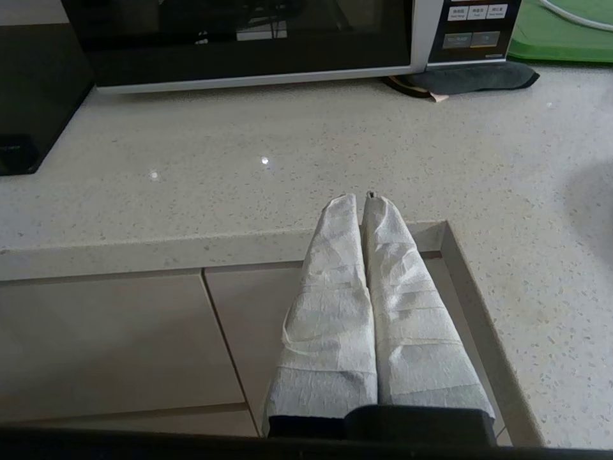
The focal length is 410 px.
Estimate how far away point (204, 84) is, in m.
0.456
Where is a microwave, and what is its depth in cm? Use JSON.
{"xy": [164, 45], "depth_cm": 42.3}
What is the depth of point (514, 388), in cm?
24.3
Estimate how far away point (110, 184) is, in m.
0.383
